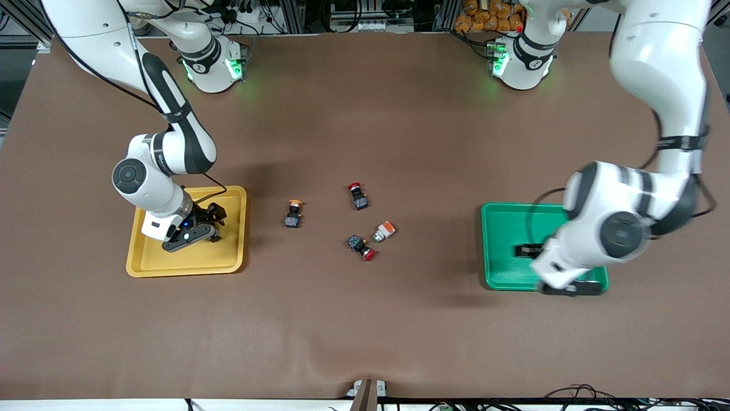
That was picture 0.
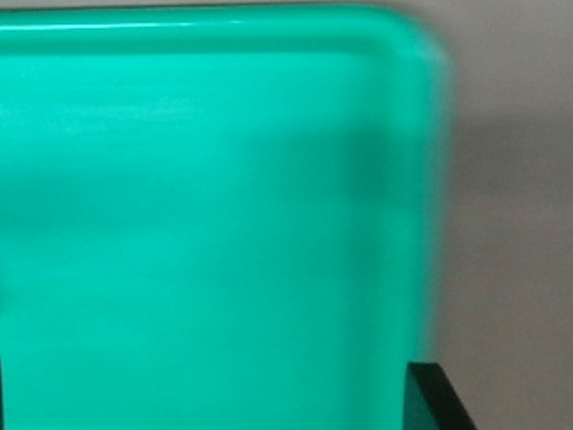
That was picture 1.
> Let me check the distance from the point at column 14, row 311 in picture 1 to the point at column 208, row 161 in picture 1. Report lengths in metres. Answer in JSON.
{"estimate_m": 0.129}
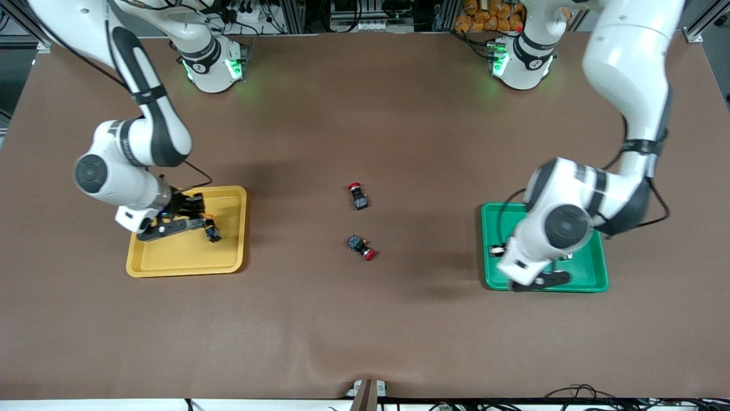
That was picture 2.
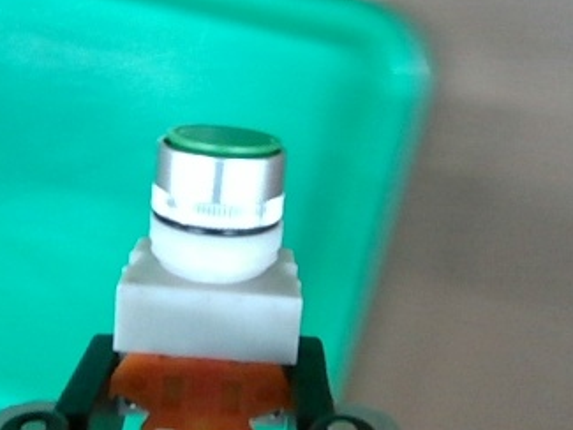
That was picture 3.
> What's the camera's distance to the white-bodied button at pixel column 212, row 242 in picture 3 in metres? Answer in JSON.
{"estimate_m": 0.133}
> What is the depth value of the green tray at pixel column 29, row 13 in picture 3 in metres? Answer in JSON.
{"estimate_m": 0.265}
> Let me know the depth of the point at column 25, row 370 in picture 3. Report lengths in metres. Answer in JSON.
{"estimate_m": 0.330}
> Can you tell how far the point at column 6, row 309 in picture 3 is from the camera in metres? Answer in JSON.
{"estimate_m": 0.319}
